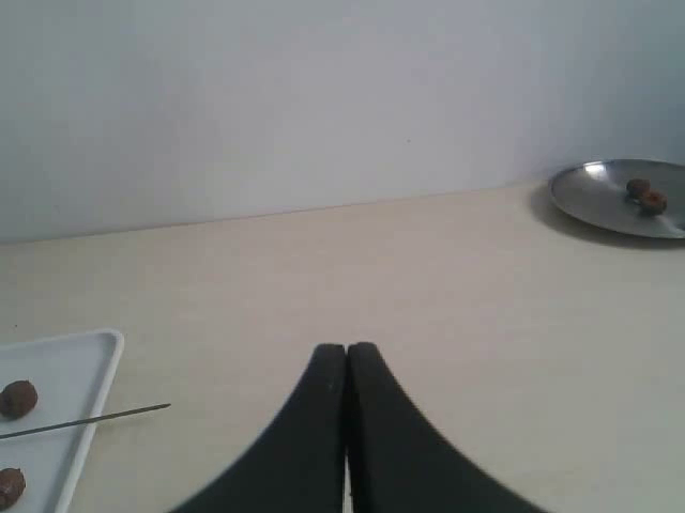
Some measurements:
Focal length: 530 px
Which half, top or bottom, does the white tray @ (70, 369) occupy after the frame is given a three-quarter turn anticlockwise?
Top
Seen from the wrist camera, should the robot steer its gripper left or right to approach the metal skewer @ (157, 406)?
Left
